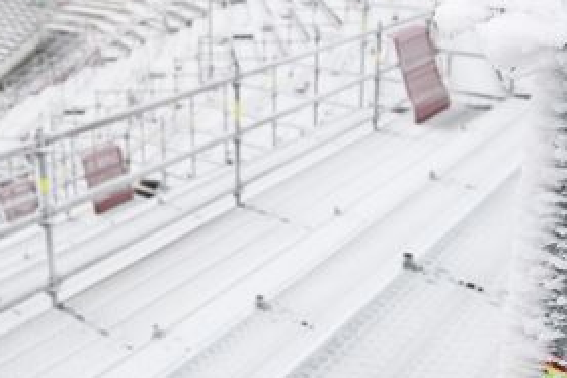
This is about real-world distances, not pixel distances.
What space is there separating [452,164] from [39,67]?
20848 mm

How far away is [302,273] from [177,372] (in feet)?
3.07

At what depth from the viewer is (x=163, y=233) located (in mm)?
4306

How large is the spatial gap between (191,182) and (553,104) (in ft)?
13.9

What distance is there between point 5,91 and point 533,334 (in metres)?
23.0

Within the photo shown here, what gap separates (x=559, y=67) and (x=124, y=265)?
324 cm

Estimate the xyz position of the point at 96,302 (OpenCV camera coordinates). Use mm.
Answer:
(-985, 594, 3610)

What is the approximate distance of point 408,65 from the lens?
6.19 meters

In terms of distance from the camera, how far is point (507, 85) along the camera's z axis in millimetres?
7060

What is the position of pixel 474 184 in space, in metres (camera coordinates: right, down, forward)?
(1.18, -0.05, 4.81)

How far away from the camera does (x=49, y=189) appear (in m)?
3.66

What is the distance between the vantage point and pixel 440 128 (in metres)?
6.18

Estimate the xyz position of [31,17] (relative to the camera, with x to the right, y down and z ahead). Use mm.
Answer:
(-10222, -6965, 26453)

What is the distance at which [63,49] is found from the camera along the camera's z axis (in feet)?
77.9

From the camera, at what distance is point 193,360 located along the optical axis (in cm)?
308

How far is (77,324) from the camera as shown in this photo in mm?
3432

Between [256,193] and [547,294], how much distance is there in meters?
3.71

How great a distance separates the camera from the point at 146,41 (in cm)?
1830
